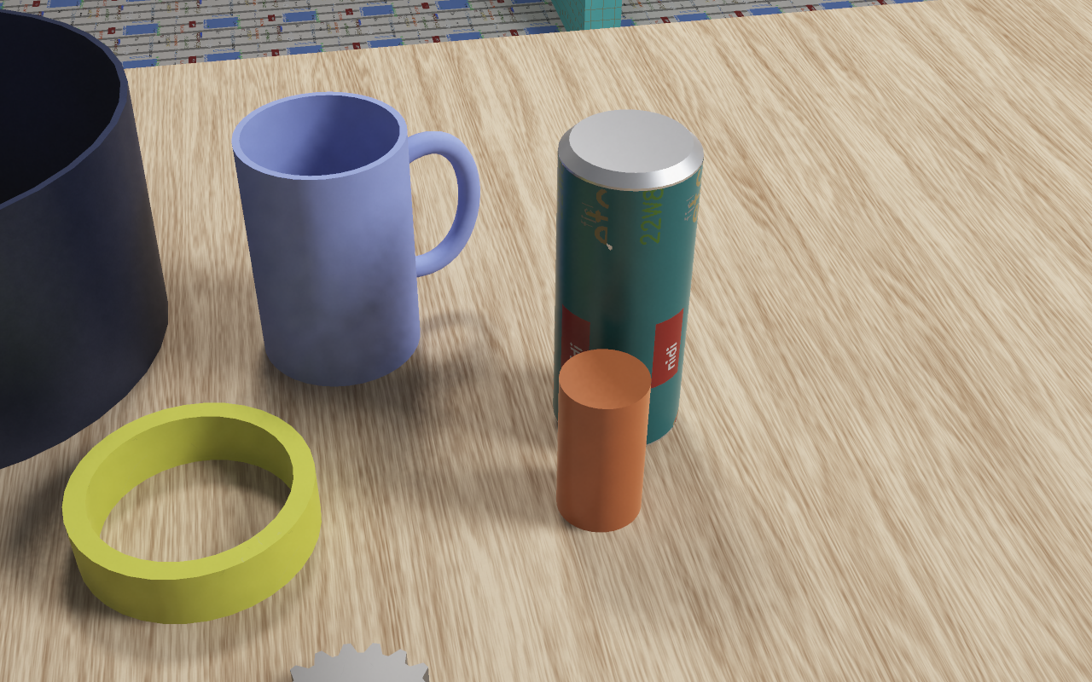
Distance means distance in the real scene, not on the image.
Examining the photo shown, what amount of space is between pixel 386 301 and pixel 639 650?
0.186 metres

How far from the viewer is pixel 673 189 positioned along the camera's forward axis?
45.8 centimetres

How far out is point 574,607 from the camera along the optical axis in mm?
475

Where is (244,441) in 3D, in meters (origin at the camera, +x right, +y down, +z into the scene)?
(-0.121, 0.040, 0.523)

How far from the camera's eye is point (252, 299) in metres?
0.616

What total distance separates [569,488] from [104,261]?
0.681 ft

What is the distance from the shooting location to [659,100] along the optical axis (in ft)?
2.529

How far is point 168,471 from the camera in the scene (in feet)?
1.728

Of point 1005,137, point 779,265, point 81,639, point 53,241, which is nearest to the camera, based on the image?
point 81,639

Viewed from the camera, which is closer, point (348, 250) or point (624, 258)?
point (624, 258)

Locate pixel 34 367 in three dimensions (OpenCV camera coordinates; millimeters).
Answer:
(-200, 11, 511)

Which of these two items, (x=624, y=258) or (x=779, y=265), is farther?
(x=779, y=265)

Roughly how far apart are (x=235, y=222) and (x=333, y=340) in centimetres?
14.6

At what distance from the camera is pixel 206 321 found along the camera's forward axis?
1.976 feet

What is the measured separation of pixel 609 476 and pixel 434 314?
15.8cm

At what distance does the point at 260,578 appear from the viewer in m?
0.469

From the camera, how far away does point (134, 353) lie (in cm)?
56.0
